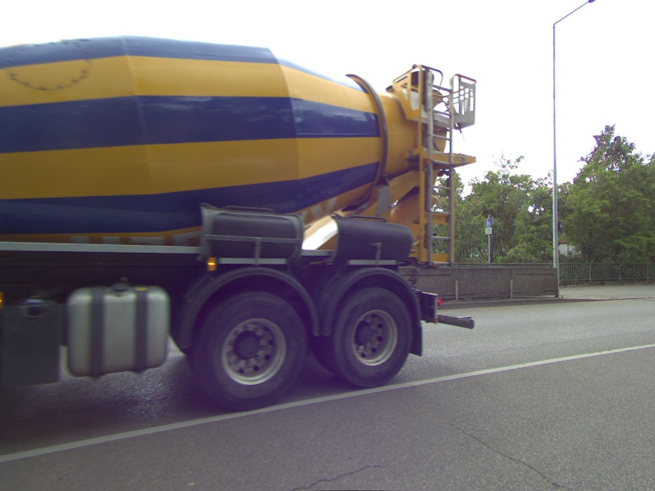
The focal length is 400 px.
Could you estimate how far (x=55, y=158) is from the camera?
3.46 metres

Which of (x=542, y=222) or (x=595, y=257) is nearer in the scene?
(x=542, y=222)

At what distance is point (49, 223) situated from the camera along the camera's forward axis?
338cm

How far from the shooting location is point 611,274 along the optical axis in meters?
21.9

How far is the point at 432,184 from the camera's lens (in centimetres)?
560

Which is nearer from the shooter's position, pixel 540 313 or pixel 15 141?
pixel 15 141

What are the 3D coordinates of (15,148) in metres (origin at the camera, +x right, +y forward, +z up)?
(-3.04, 4.17, 0.91)

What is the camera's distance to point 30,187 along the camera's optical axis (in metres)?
3.93

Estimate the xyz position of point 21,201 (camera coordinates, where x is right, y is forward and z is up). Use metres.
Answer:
(-2.76, 3.87, 0.38)

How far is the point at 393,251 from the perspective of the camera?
15.2 feet

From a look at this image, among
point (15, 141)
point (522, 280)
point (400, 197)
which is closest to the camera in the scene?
point (15, 141)

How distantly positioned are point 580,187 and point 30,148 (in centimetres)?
2520

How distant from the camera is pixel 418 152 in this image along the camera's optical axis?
525 centimetres

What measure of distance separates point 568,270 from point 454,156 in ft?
73.5

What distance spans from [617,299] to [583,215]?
41.6ft

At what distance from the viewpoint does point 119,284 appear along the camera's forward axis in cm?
311

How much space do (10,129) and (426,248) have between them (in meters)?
4.34

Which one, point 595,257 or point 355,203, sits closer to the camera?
point 355,203

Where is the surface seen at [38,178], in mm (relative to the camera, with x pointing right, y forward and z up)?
(-2346, 3472, 525)

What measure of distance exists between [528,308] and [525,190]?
19.3 m

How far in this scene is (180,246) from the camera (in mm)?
3734

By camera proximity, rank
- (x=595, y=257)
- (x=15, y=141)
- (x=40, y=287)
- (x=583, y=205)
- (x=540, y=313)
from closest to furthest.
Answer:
1. (x=40, y=287)
2. (x=15, y=141)
3. (x=540, y=313)
4. (x=583, y=205)
5. (x=595, y=257)

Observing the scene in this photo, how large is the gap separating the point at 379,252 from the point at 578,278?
20557mm
